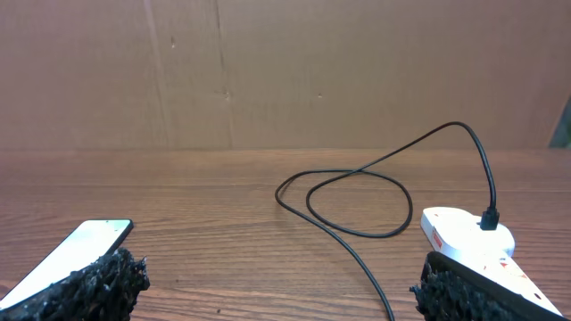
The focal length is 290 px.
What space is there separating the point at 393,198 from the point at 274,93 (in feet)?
1.009

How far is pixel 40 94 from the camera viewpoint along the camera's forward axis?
2.094 feet

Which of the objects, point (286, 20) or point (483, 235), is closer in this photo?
point (483, 235)

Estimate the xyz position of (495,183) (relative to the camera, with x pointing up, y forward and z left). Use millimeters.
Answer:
(-39, 475, -352)

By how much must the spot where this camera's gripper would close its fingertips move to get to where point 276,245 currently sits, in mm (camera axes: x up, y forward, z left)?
(-73, 269, 8)

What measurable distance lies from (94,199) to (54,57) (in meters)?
0.344

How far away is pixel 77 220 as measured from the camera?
430mm

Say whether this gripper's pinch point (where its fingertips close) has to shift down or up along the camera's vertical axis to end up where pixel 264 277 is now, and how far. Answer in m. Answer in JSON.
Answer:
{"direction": "down", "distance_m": 0.096}

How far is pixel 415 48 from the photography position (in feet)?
1.751

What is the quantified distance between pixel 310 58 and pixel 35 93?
0.611 meters

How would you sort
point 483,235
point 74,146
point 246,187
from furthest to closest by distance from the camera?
point 74,146
point 246,187
point 483,235

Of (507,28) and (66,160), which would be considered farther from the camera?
(66,160)

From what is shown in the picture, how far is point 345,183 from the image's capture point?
0.494 meters

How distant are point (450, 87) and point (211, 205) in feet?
1.626

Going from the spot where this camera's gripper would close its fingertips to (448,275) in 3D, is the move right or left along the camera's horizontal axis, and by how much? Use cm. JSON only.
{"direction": "right", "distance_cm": 4.6}

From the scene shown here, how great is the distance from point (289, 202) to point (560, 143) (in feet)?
1.897

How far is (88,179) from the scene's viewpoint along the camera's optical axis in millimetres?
546

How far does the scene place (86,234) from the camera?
38.6 cm

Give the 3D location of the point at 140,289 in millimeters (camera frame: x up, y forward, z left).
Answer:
(-43, 96, 48)

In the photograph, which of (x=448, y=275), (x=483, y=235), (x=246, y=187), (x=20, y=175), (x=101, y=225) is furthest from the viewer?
(x=20, y=175)

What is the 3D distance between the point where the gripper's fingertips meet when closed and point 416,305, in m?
0.251

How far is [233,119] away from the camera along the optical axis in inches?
24.50

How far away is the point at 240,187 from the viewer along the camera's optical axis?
0.494m

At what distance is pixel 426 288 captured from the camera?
92 mm

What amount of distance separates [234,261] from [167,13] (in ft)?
1.559

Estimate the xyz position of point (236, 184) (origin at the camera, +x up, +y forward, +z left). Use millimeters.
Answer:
(-43, 508, 80)

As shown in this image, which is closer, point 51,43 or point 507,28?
point 507,28
